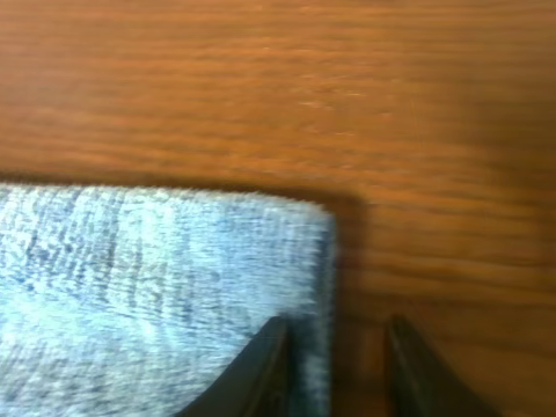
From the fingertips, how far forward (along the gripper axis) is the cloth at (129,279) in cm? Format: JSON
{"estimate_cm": 1.7}
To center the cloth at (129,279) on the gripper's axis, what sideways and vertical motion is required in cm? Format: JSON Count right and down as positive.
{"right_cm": -5.8, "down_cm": -0.7}
